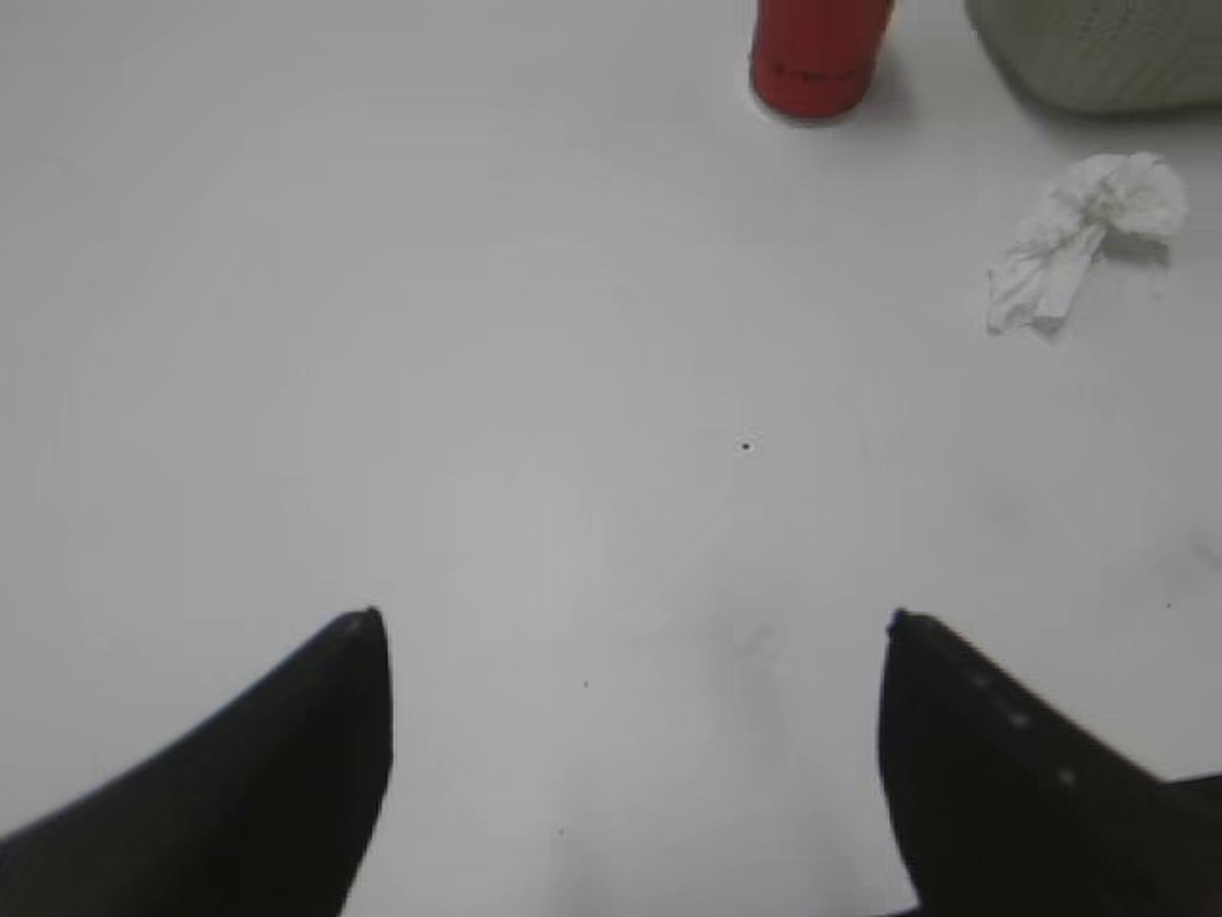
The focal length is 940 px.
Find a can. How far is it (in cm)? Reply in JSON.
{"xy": [820, 54], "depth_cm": 40.1}
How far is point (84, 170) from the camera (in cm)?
41.6
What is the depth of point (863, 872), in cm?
29.0
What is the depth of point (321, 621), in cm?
32.6
